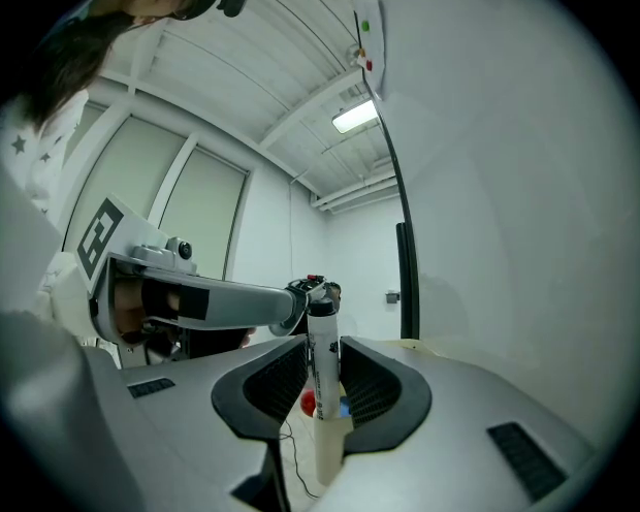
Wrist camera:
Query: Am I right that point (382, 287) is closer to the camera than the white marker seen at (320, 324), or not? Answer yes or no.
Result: No.
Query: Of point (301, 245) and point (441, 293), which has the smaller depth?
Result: Point (441, 293).
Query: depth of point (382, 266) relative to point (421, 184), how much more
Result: 197cm.
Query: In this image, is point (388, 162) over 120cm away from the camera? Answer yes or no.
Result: Yes.
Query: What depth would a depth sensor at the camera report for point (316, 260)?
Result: 250cm.
